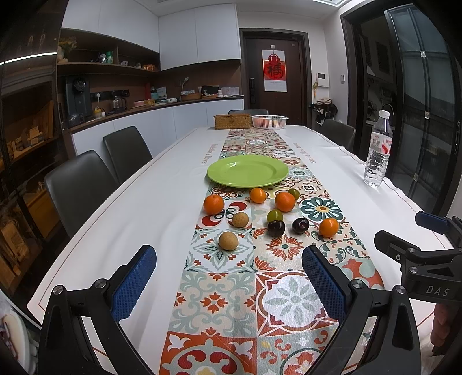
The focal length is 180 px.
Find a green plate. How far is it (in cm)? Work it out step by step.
Position in the image: (242, 171)
Edge pixels: (207, 171), (288, 171)
Size in the image = 288 − 207 = 81 px
True size ≈ 21.3 cm
Distance = focal length × true size / size in the image = 180 × 21.3 / 81 = 47.3 cm
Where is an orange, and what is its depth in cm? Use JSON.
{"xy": [284, 201], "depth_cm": 31.0}
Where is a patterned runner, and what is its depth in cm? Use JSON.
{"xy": [249, 311], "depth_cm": 16.9}
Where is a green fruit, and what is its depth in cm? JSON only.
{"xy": [273, 215], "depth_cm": 28.5}
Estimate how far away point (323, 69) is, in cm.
171.6
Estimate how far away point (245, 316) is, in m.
0.164
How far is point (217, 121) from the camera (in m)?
1.146
